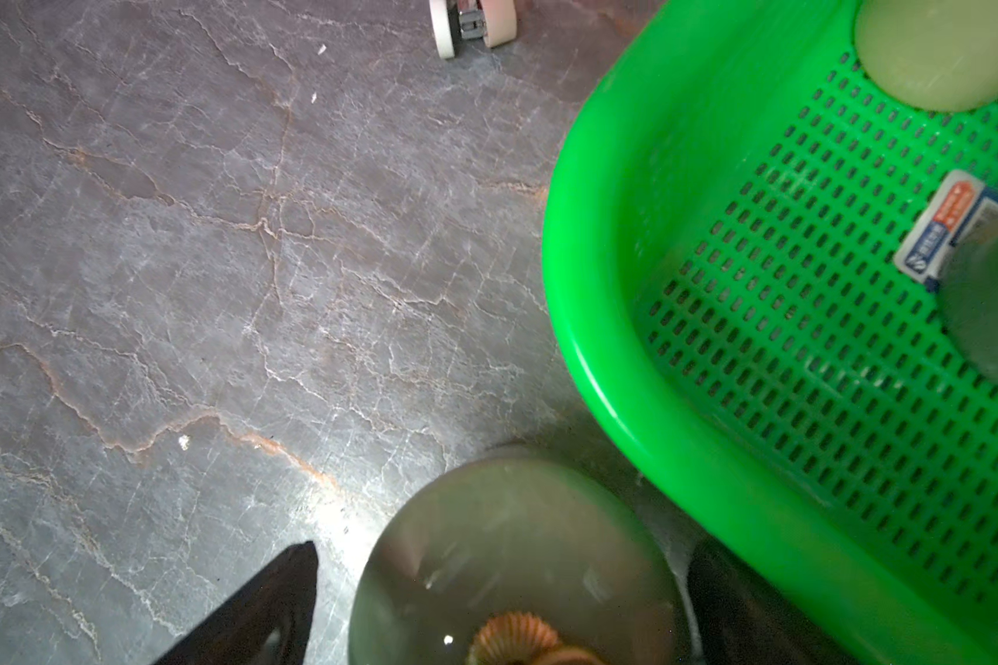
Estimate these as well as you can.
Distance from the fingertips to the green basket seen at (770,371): 15 cm.
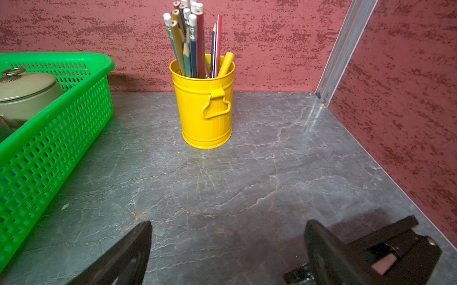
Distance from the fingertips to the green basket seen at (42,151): 22 cm.
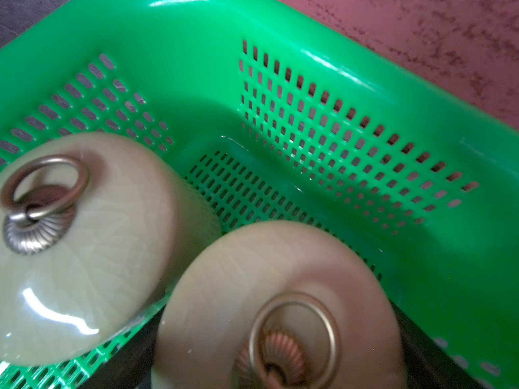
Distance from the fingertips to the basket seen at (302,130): 10 cm.
